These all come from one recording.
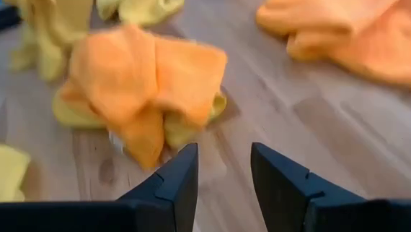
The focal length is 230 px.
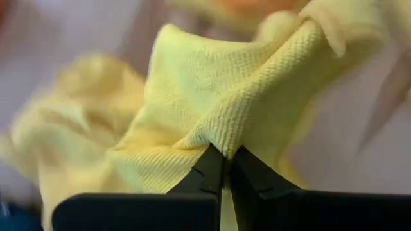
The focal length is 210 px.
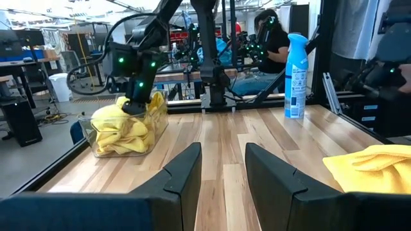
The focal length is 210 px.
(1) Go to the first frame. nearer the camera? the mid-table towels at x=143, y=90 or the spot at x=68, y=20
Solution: mid-table towels at x=143, y=90
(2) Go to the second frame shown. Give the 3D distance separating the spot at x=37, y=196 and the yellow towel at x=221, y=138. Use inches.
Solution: 10.1
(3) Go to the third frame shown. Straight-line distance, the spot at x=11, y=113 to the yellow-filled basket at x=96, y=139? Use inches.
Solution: 120.0
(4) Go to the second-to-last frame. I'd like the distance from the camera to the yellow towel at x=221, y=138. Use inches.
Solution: 3.6
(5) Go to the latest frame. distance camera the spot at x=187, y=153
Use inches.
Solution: 3.5
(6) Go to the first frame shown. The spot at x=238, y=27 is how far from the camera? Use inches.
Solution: 13.7
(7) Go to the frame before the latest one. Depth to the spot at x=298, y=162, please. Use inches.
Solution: 8.5
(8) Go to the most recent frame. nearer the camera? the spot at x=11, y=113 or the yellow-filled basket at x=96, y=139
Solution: yellow-filled basket at x=96, y=139
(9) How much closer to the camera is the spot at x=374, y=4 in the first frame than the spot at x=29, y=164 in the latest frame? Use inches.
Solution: 77.3
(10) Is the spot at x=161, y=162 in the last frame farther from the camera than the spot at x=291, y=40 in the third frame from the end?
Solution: yes
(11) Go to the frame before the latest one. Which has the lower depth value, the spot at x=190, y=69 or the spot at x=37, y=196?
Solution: spot at x=190, y=69
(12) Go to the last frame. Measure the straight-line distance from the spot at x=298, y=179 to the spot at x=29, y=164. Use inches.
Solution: 115.9
